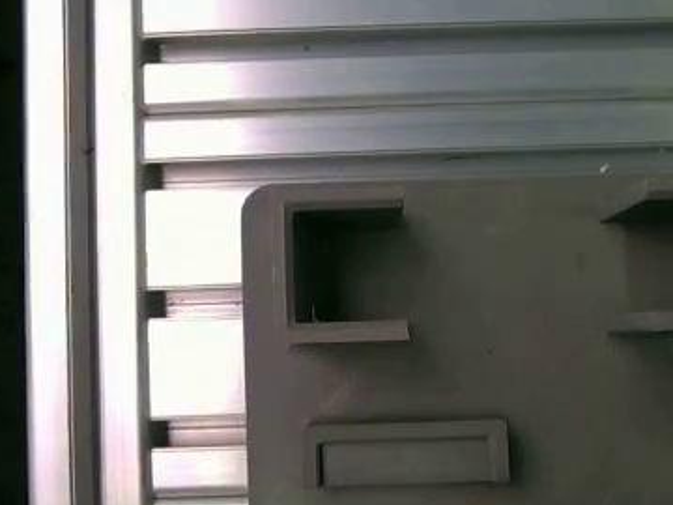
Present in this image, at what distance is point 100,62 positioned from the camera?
0.240 metres

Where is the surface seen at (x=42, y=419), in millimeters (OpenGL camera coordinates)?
(-90, -52, -229)

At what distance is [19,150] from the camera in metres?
1.139

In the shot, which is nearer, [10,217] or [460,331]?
[460,331]

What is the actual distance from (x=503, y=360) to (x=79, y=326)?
0.131 meters

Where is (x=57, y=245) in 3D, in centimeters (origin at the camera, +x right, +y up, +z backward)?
(-8.6, 0.2, -23.4)

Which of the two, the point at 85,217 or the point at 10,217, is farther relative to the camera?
the point at 10,217

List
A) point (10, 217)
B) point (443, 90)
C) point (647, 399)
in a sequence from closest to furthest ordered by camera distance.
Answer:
point (647, 399), point (443, 90), point (10, 217)

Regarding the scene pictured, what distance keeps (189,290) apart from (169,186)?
0.112 ft

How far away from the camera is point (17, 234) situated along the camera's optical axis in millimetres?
1128

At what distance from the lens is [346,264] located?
0.222 metres

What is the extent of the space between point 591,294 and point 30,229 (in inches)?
6.83

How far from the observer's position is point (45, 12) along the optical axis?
24.2 cm

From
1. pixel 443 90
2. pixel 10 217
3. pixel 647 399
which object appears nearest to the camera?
pixel 647 399

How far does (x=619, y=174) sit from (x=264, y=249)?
0.110m

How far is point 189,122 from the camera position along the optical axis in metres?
0.238

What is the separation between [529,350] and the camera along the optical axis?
0.217 meters

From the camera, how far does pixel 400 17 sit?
0.775ft

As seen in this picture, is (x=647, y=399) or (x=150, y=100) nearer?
(x=647, y=399)

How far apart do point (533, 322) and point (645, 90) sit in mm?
83

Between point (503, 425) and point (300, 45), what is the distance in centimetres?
13.3

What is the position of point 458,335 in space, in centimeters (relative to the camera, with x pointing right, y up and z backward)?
(3.7, -2.5, -21.9)

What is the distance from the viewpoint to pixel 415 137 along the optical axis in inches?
9.18
